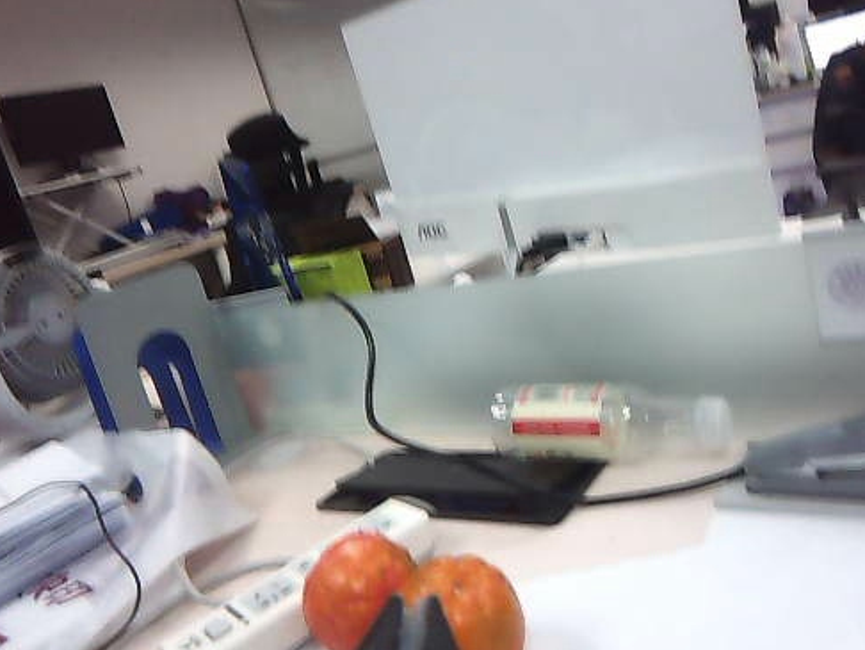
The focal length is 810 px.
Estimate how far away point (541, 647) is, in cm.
48.9
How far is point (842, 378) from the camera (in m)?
0.612
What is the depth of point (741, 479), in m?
0.603
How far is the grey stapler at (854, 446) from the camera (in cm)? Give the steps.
Actual span: about 5.3 cm
Edge pixels: (854, 419), (854, 497)
Span in pixels = 497 - 419 = 78 px
Depth = focal length * actual span / span in pixels = 810 * 5.3 / 78 = 55.0 cm
